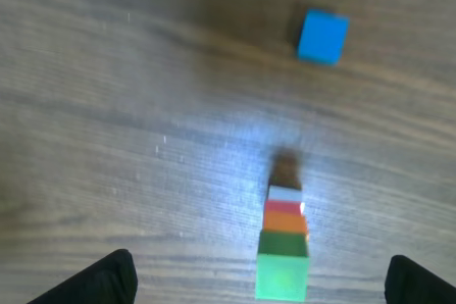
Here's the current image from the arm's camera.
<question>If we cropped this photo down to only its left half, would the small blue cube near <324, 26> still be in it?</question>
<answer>No.</answer>
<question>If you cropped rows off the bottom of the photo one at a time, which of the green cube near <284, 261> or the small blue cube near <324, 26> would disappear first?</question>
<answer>The green cube.</answer>
